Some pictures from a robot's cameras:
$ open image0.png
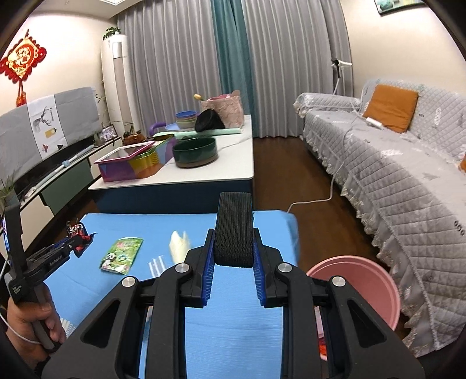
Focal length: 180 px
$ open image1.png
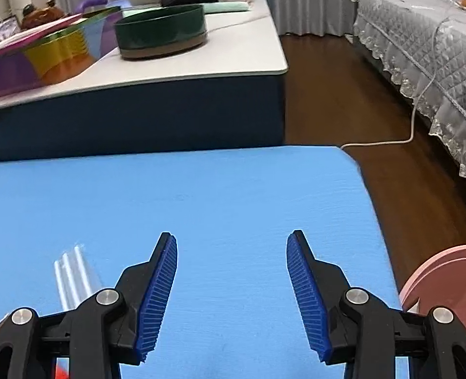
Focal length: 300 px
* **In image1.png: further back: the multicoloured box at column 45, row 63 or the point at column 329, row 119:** The point at column 329, row 119
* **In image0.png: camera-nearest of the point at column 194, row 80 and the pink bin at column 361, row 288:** The pink bin at column 361, row 288
